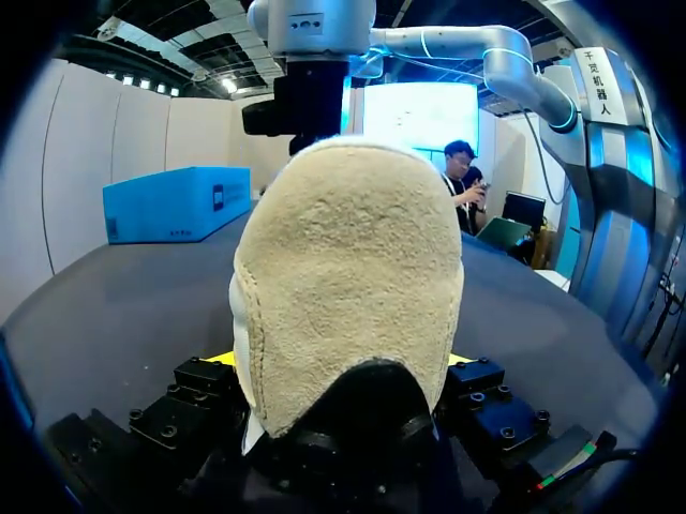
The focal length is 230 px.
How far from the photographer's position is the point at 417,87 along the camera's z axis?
1450 millimetres

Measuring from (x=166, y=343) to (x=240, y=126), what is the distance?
284.1 centimetres

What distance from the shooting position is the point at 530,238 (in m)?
1.732

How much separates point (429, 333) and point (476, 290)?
243mm

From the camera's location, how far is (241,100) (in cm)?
207.1

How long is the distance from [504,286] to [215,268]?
1.308 ft

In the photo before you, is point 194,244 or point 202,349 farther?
point 194,244

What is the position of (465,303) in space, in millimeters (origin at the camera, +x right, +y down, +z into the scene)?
(138, 46, 221)

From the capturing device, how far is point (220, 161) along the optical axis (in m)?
2.223

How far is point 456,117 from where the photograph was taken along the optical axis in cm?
138.2

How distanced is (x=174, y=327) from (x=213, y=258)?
16.5cm

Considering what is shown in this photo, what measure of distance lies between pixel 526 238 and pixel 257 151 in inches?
121.78

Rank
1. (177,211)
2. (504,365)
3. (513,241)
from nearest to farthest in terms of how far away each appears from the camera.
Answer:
(504,365)
(177,211)
(513,241)

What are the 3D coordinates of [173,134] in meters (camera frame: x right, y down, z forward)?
(-1.834, -1.398, 1.664)

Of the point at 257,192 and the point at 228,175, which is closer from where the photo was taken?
the point at 228,175

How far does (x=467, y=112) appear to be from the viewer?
131.1 cm

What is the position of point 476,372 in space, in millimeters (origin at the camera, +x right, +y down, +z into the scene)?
(50, 40, 65)

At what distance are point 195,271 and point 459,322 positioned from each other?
1.015ft

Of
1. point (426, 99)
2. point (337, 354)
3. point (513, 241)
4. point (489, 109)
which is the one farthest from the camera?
point (489, 109)

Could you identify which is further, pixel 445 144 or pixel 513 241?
pixel 445 144

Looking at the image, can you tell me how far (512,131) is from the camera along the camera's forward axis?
6.131 ft

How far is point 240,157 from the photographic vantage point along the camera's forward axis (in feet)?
7.565

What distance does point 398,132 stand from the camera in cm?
171.0
